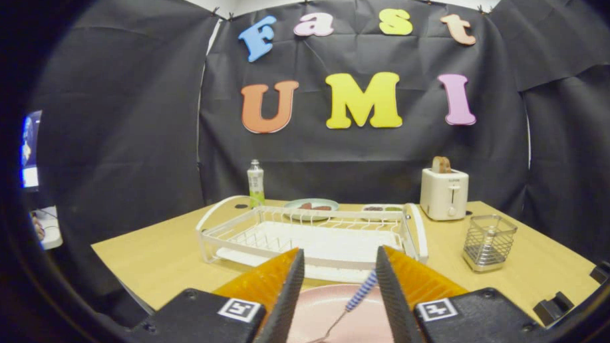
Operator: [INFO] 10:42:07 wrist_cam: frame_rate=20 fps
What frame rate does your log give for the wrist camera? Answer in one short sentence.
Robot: The log gives a frame rate of 20 fps.
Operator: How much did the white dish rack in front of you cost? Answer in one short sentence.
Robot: I can't tell what the dish rack cost from this photo.
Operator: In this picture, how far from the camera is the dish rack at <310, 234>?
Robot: Looks like 51.4 centimeters.
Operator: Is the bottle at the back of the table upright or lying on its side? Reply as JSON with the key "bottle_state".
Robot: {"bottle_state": "upright"}
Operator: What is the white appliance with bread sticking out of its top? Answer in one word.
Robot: Toaster
